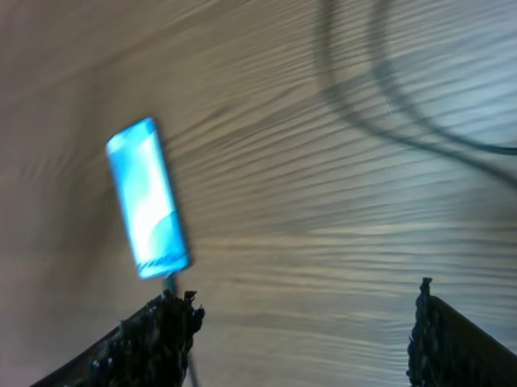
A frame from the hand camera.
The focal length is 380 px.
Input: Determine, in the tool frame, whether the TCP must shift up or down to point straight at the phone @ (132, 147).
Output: down
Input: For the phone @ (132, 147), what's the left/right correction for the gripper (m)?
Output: left by 0.183
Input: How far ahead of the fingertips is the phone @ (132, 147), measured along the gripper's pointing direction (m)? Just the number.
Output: 0.295
